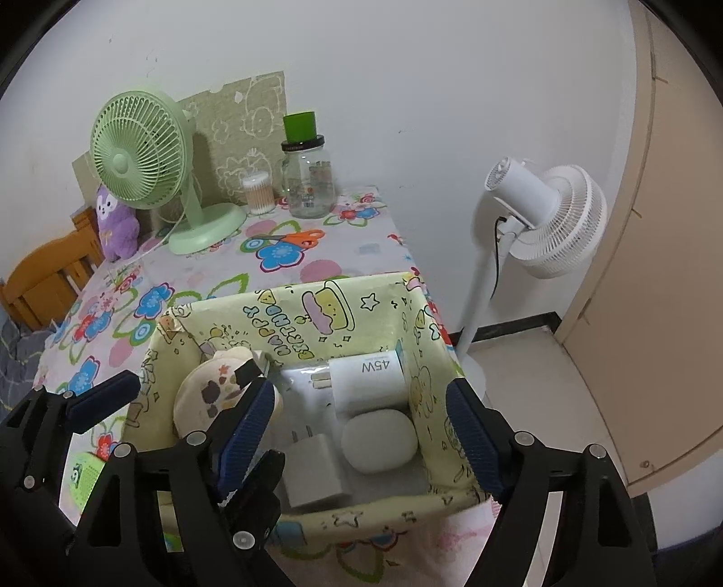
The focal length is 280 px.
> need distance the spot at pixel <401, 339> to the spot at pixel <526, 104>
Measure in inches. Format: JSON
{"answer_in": 26.9}
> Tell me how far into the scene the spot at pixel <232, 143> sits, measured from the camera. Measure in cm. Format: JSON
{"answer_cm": 45.8}
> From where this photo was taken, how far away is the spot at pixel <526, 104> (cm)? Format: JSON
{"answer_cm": 44.6}
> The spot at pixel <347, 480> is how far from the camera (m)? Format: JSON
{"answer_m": 0.172}
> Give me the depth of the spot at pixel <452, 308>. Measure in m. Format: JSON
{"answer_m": 0.907}
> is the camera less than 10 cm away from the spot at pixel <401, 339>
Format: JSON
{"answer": false}
